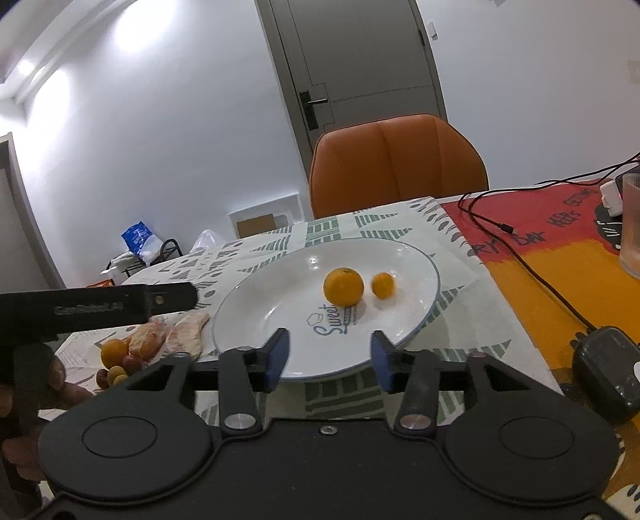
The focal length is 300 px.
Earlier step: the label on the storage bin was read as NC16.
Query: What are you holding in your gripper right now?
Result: Nothing, the gripper is empty.
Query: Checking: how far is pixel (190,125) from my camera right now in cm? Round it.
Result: 154 cm.
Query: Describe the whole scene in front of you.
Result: A table with a patterned cloth holds a white plate with two small orange fruits on it, with more fruit and other items to the left and black cables with an adapter on the right. A brown chair stands behind the table, with a white wall and a grey door in the background. A hand is partly visible at the left edge.
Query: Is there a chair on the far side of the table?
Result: Yes, there is.
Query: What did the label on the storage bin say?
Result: The storage bin's label said NC16.
